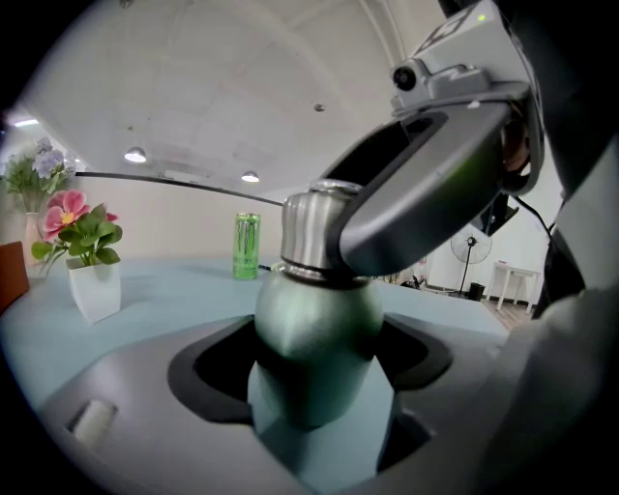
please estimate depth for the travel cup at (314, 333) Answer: Somewhere near 6.8 cm.
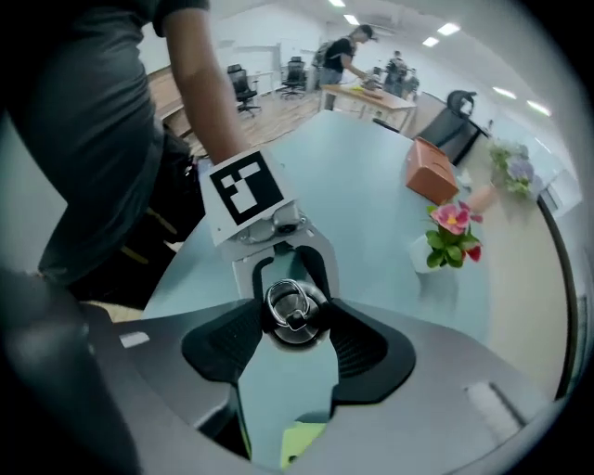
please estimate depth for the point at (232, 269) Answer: Somewhere near 22.4 cm.
